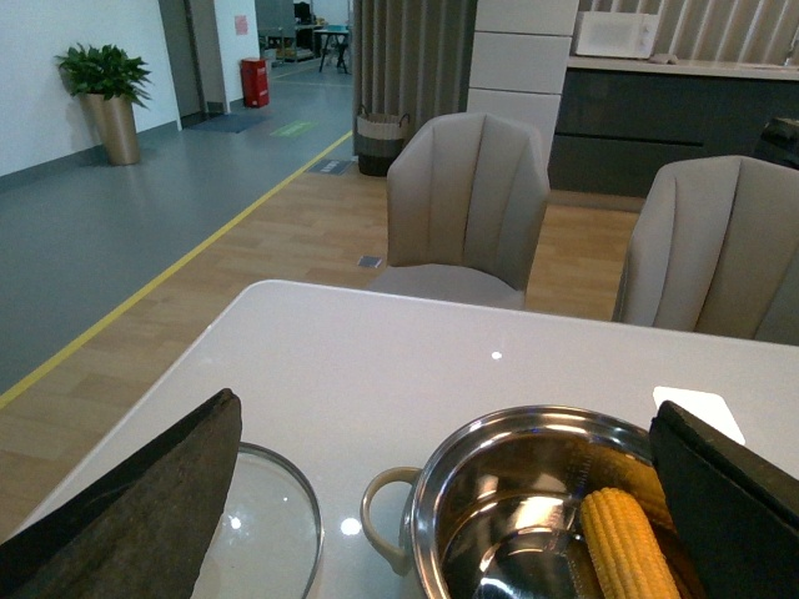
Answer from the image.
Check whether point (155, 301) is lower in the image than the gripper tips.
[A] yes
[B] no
B
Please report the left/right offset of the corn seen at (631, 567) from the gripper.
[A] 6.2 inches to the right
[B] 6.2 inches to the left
A
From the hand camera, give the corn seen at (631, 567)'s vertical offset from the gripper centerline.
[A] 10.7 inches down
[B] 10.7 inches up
A
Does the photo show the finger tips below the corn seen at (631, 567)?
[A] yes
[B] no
B
